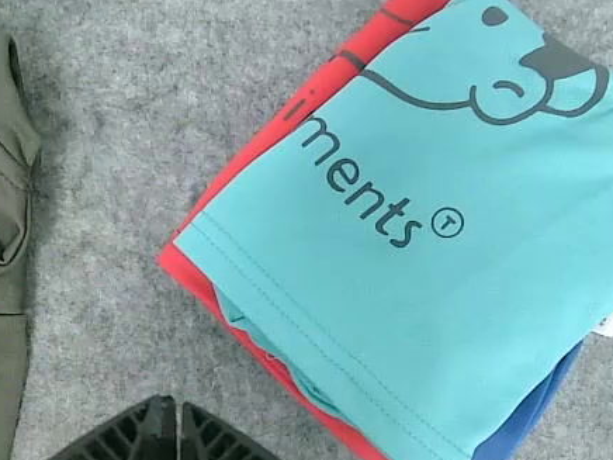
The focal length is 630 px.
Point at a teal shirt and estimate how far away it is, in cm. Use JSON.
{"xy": [488, 284], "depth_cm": 23.1}
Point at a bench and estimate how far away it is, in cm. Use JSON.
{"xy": [108, 116], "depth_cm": 28.3}
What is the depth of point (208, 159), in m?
0.29
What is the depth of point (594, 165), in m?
0.23
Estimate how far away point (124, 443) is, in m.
0.12
